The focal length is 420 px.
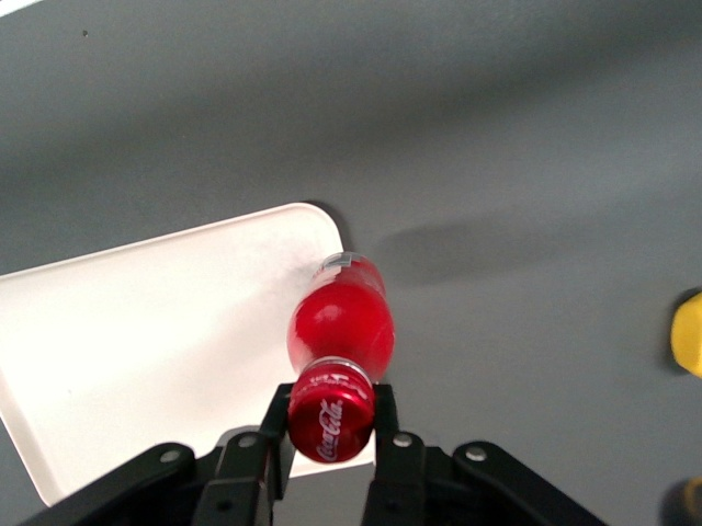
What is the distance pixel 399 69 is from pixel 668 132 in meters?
0.229

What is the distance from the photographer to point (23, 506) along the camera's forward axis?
1.475 ft

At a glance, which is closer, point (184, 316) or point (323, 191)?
point (323, 191)

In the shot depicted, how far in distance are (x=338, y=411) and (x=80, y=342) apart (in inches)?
15.04

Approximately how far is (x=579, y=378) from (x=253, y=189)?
351 millimetres

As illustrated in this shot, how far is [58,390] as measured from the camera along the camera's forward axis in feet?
1.359

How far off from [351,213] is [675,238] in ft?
0.935

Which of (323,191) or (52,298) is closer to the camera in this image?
(323,191)

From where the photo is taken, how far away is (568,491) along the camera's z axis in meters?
0.433

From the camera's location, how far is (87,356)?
405 mm

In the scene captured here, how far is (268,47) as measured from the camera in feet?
1.106

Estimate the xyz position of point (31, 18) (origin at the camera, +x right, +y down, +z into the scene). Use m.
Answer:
(-0.259, -0.196, 0.335)

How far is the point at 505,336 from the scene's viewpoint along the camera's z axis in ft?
1.289

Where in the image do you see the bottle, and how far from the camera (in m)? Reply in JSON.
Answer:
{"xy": [341, 322], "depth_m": 0.171}

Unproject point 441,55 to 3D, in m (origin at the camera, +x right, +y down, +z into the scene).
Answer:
(0.068, -0.167, 0.336)

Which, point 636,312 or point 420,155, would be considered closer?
point 420,155

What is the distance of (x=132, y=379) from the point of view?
41.0 centimetres

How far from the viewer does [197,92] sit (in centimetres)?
34.6
